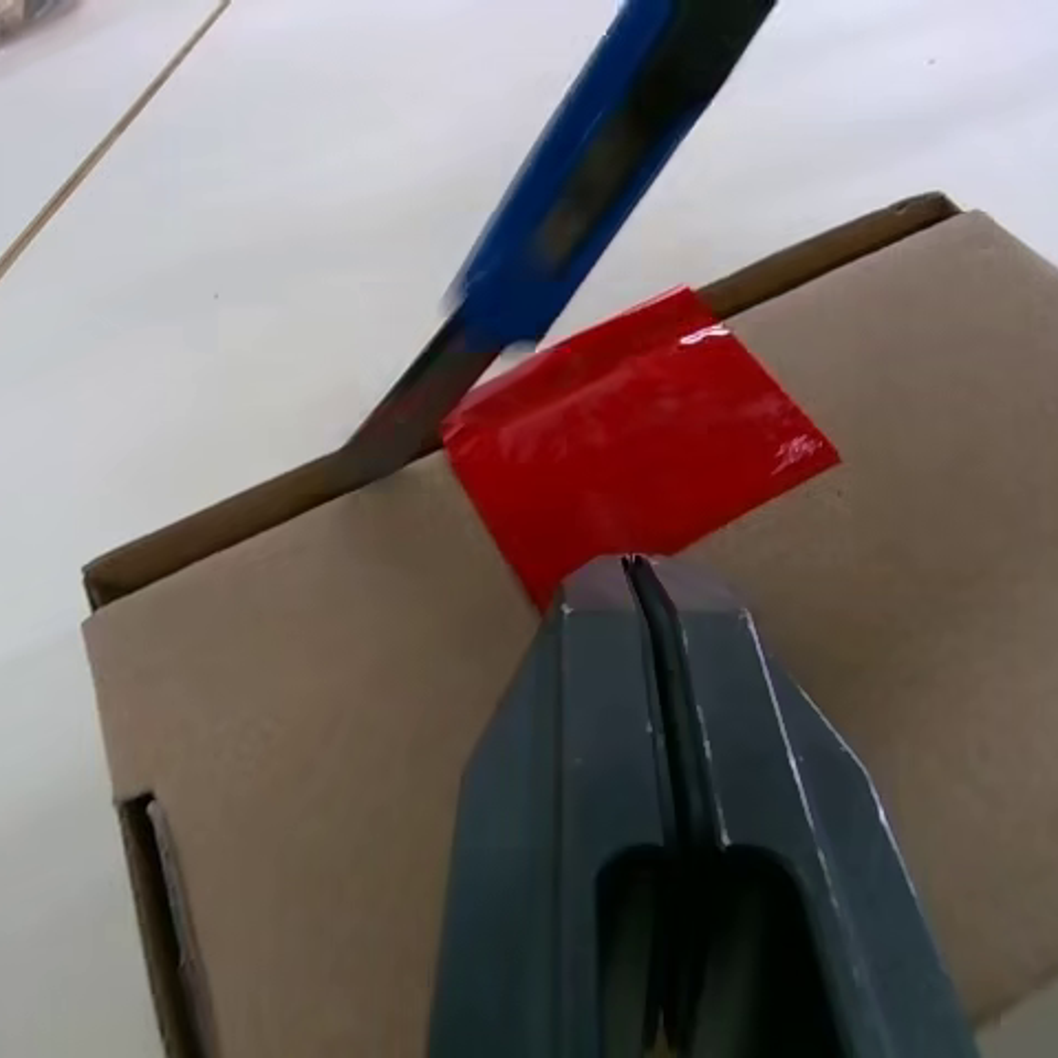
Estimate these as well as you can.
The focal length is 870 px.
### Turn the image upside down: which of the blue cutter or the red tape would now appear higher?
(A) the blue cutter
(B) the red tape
B

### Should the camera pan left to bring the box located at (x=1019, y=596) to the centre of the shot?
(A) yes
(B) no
B

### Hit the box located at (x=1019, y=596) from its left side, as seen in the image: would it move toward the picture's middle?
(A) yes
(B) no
B

